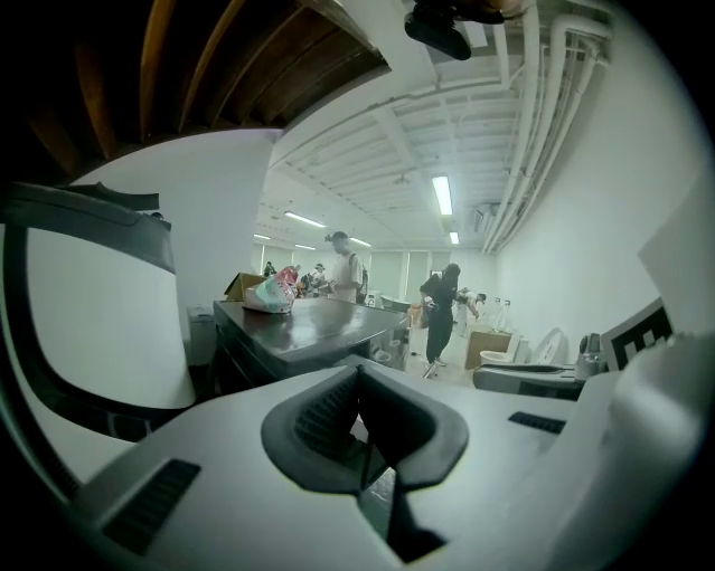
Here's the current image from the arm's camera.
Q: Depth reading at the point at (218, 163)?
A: roughly 3.4 ft
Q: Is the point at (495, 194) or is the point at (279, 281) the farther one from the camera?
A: the point at (495, 194)
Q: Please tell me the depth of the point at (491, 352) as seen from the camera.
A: roughly 6.7 ft
